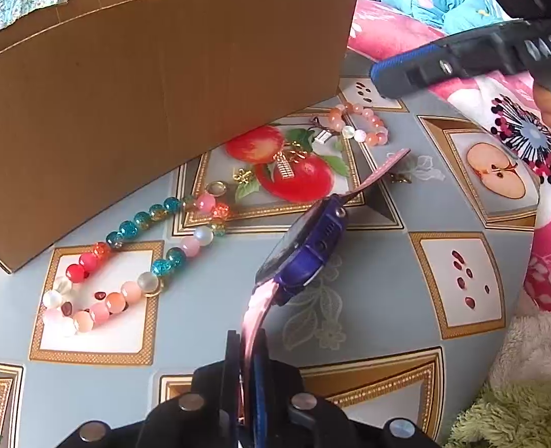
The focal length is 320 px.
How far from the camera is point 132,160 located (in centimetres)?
16.4

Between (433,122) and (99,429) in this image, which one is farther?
(433,122)

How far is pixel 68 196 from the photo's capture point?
0.143 meters

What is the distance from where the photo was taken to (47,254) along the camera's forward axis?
145 millimetres

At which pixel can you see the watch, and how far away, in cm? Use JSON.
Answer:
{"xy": [307, 249], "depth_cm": 11.9}

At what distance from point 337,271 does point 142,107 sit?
0.133m

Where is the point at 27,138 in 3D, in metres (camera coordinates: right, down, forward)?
(-0.111, -0.044, 0.108)

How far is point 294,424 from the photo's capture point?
7.0 cm

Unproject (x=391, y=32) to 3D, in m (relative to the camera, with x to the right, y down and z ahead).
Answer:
(0.191, -0.309, 0.411)

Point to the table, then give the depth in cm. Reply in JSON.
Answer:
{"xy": [0, 331], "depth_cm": 11.2}

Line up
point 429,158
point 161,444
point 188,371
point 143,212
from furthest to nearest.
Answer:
1. point 429,158
2. point 143,212
3. point 188,371
4. point 161,444

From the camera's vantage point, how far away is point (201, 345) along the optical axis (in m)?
0.126

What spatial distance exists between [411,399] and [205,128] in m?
0.190

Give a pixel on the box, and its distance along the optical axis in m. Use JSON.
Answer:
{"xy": [138, 111], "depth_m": 0.149}

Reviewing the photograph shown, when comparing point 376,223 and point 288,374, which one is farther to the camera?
point 376,223

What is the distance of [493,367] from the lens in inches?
5.05

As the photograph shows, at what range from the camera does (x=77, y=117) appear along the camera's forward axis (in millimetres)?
124

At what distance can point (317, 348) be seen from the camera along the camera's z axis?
13.0 cm

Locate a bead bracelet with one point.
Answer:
(358, 124)

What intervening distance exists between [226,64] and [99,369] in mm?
177

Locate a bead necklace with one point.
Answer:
[133,259]

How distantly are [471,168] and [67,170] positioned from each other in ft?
0.971
